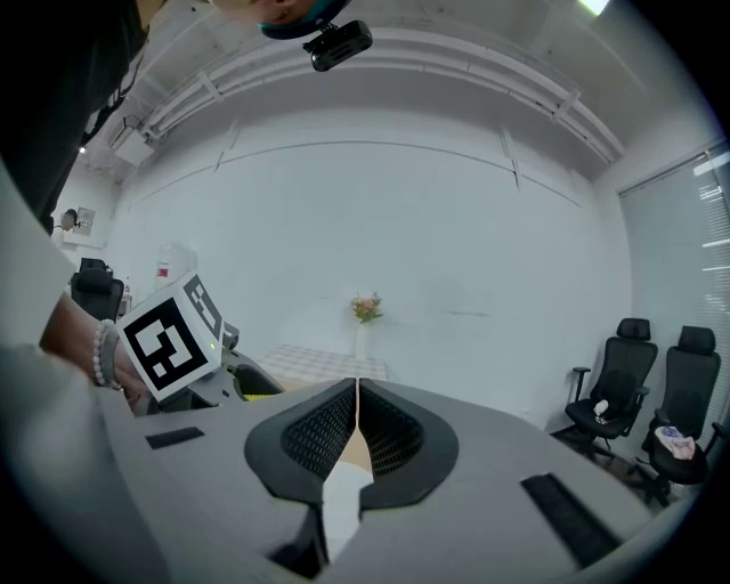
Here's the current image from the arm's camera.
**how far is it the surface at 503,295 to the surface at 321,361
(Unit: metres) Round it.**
1.05

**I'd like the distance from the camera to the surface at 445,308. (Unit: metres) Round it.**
0.86

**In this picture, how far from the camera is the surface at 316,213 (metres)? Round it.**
0.93

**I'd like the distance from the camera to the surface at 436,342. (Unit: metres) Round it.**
0.86

